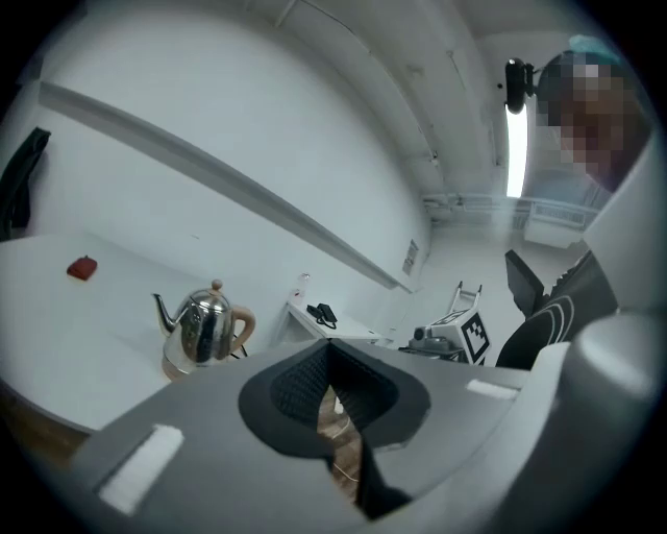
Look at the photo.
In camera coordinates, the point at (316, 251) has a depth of 5 ft.
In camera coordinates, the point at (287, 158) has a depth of 3 ft.
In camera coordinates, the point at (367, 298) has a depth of 7 ft.
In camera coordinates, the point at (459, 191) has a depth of 7 ft.
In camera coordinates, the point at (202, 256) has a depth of 3 ft.
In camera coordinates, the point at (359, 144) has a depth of 5 ft.
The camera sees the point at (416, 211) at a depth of 8 ft.
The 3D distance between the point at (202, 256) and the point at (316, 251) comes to 3 ft.
